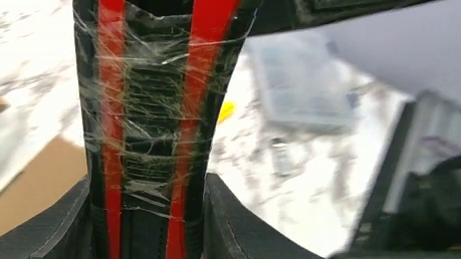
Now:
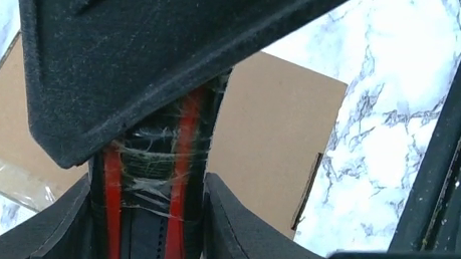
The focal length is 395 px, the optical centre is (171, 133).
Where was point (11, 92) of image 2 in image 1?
[3, 217]
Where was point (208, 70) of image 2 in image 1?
moved
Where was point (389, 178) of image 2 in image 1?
out of view
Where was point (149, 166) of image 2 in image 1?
moved
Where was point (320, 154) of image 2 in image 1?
out of view
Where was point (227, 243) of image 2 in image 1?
on the gripper
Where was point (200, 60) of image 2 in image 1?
moved
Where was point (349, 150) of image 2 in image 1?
out of view
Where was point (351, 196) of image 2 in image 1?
out of view
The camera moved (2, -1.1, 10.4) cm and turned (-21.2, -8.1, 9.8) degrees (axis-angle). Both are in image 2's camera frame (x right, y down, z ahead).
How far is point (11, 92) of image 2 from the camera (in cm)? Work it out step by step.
In image 1: (3, 217)
Lens distortion: small
Without the rotation = (3, 217) rotated by (21.2, 8.1, -9.8) degrees = (72, 90)
Shift in x = 72 - 11 = 61 px
Pixels from centre = 72 - 171 = -99 px
Depth = (focal length · move right - pixels from centre · move ahead) / shift = (395 · 2 - (-99) · 10.4) / 61 = (790 - (-1029.6)) / 61 = 1819.6 / 61 = 29.8 cm
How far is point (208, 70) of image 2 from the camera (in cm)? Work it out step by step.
In image 1: it moved, so can't triangulate
Estimated depth ≈ 7.3 cm
